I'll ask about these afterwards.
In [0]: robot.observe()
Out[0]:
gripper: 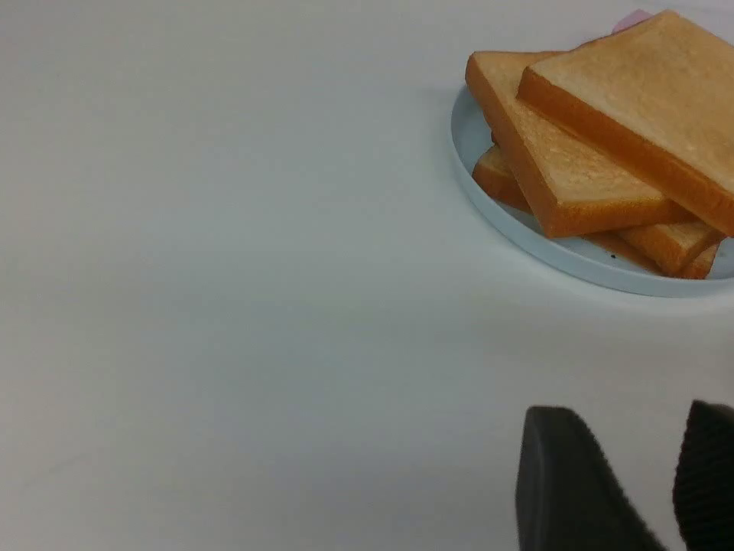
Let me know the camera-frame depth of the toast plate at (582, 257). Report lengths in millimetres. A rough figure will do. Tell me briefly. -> 306 millimeters.
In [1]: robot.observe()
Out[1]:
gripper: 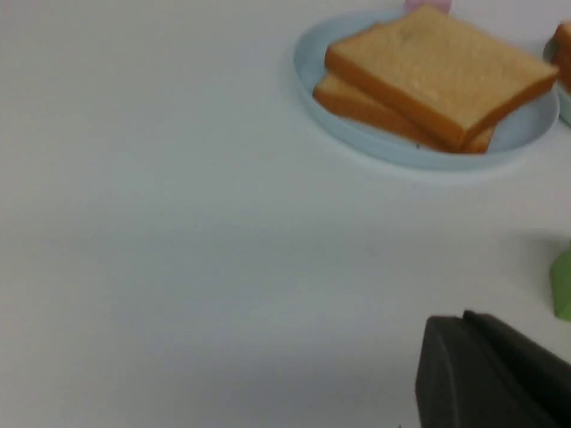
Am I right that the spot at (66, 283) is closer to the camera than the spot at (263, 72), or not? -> yes
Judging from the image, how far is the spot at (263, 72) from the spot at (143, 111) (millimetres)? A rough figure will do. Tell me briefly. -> About 98 millimeters, straight-line.
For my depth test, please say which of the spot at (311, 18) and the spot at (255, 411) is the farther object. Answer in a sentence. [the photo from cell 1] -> The spot at (311, 18) is the more distant one.
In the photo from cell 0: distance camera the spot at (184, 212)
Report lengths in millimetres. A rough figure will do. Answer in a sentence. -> Its depth is about 310 millimeters.
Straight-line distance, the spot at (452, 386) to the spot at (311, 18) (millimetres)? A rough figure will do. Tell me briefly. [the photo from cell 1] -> Just about 415 millimeters.
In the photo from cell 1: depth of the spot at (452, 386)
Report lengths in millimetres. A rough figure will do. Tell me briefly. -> About 95 millimeters.
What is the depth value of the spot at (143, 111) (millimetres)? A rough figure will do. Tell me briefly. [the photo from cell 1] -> Approximately 343 millimeters.
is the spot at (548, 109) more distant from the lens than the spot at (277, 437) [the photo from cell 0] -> yes
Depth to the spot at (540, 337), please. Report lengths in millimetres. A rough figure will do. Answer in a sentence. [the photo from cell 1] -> I'd estimate 261 millimeters.
